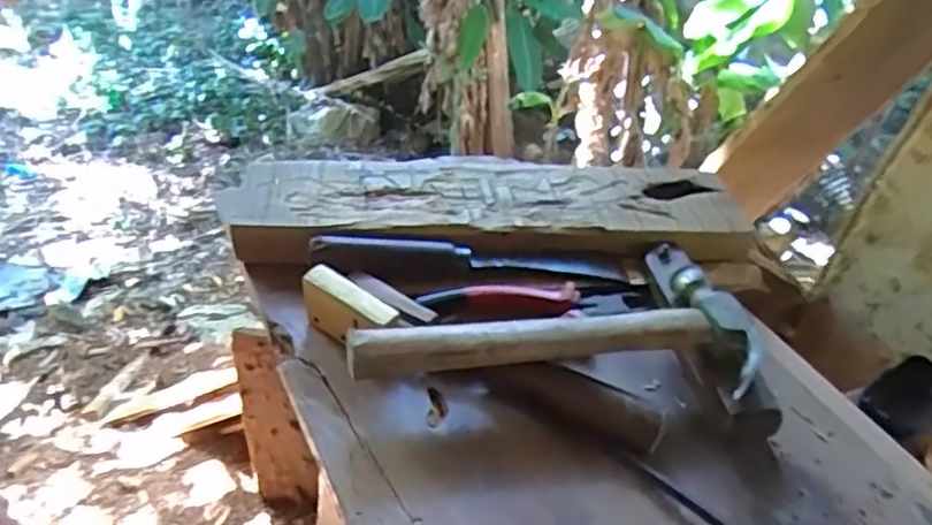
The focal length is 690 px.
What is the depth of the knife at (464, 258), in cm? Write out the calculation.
Edge pixels: (309, 250), (621, 266)
True size across the line of sight ≈ 25.9 cm
Apparent size = √((621 − 309)² + (266 − 250)²) = 312 px
Depth = focal length × true size / apparent size = 690 × 25.9 / 312 = 57.3 cm
